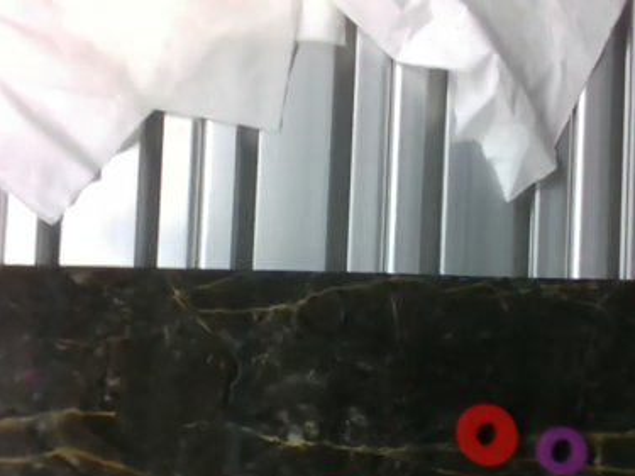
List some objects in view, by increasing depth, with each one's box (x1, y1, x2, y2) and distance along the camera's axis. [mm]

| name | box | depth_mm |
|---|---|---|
| red ring | [457, 405, 518, 468] | 318 |
| purple ring | [535, 427, 588, 476] | 323 |
| white paper sheet | [332, 0, 625, 200] | 326 |

